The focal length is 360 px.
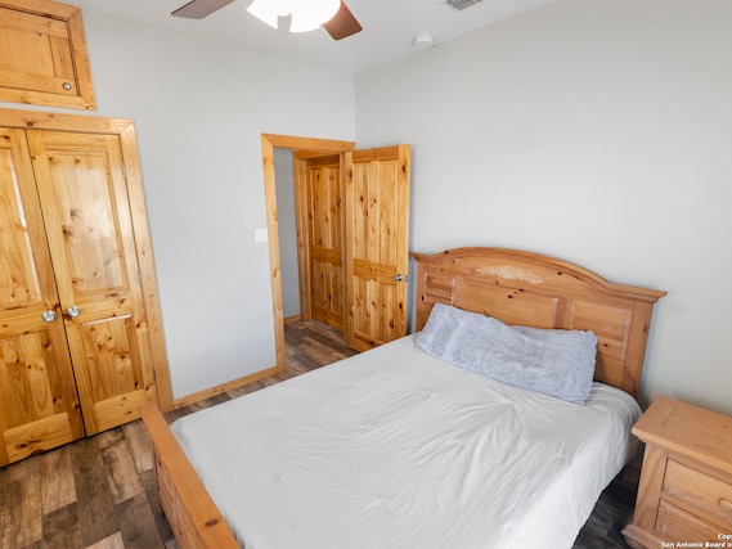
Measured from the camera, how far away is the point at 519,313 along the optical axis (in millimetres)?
2429

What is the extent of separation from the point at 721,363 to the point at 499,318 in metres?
1.10

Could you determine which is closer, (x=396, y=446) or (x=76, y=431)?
(x=396, y=446)

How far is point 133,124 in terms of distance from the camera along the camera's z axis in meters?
2.37

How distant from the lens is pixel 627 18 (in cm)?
190

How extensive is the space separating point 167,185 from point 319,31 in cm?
152

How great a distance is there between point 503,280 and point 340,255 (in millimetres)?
2146

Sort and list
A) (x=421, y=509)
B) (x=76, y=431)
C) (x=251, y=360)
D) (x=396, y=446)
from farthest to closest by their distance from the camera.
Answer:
(x=251, y=360) > (x=76, y=431) > (x=396, y=446) > (x=421, y=509)

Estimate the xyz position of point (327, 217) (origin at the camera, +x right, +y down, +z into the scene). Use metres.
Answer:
(-0.46, -0.67, 4.28)

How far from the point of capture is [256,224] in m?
3.04

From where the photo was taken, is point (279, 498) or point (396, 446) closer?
point (279, 498)

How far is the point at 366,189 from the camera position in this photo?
3.31 meters

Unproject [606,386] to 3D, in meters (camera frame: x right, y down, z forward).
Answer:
(1.36, 0.63, 2.06)

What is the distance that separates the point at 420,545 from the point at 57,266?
2546 millimetres

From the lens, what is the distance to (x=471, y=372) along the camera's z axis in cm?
227

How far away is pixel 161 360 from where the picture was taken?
2.70 metres

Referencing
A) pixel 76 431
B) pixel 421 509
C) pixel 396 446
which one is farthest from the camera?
pixel 76 431

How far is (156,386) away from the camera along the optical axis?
2.72m

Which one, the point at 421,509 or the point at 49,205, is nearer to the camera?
the point at 421,509

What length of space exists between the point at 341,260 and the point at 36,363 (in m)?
2.74

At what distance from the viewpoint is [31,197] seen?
212cm

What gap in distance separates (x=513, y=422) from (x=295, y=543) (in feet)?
3.74

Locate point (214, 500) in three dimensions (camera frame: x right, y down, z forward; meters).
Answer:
(-0.56, 0.83, 1.32)
